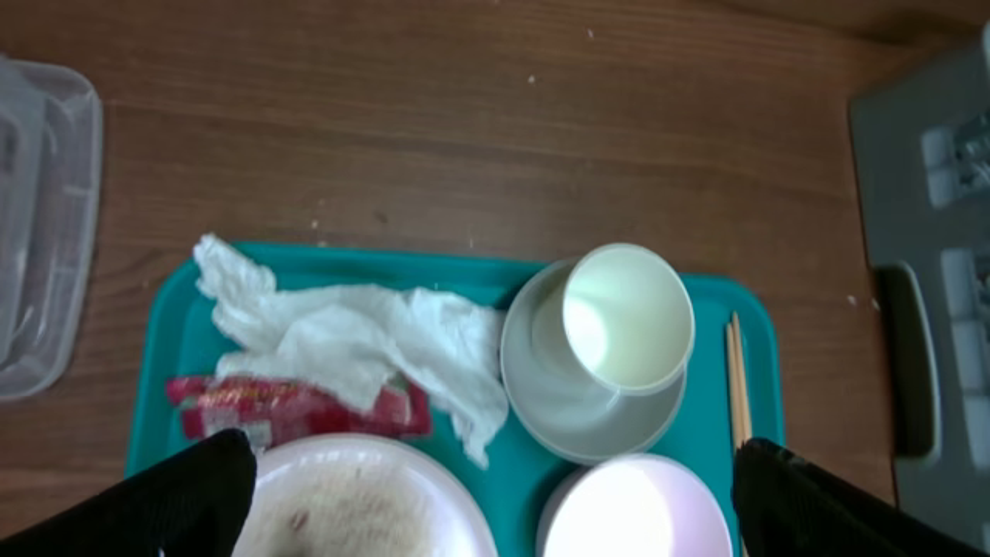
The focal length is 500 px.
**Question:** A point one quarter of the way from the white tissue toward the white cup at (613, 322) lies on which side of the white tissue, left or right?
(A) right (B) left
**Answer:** (A)

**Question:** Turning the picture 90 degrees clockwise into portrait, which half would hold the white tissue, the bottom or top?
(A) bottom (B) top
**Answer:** (B)

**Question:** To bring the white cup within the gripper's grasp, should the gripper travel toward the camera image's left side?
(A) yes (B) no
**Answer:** (B)

